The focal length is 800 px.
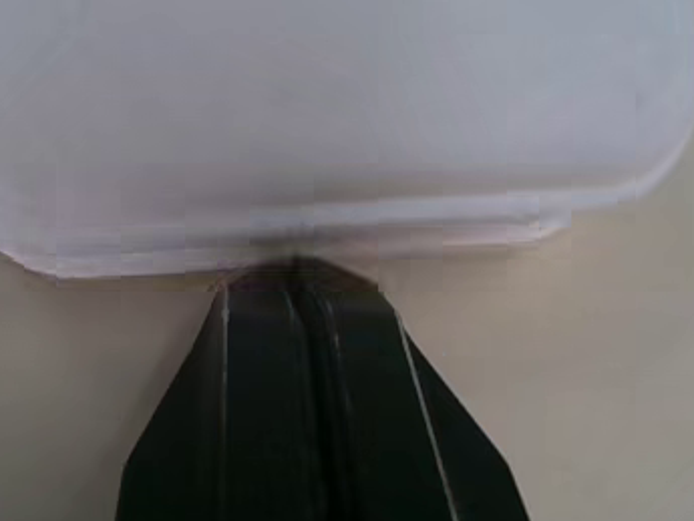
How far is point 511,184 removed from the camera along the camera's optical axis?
9.0 centimetres

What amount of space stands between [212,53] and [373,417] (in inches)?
1.81

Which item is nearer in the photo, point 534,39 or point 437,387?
point 437,387

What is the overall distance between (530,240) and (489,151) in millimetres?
24

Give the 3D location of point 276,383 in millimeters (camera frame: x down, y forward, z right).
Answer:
(10, 65, -6)

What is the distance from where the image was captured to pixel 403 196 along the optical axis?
0.088 metres

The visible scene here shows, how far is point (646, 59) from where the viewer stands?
0.326 ft

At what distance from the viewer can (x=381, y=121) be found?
3.51 inches

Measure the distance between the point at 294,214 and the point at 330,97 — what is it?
0.047 ft

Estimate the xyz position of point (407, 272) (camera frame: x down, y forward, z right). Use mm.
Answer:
(2, 107, 8)

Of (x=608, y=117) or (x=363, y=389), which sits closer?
(x=363, y=389)

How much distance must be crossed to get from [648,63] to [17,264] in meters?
0.080

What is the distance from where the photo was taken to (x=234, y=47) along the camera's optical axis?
0.287ft

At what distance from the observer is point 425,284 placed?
0.350 feet

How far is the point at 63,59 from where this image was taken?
8.3cm

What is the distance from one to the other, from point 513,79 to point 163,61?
40 mm

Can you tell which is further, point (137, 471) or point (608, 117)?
point (608, 117)

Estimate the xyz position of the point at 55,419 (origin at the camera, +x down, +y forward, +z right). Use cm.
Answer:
(1.8, 8.8, -3.4)

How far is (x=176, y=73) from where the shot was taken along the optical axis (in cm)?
8.5

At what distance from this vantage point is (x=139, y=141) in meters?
0.082
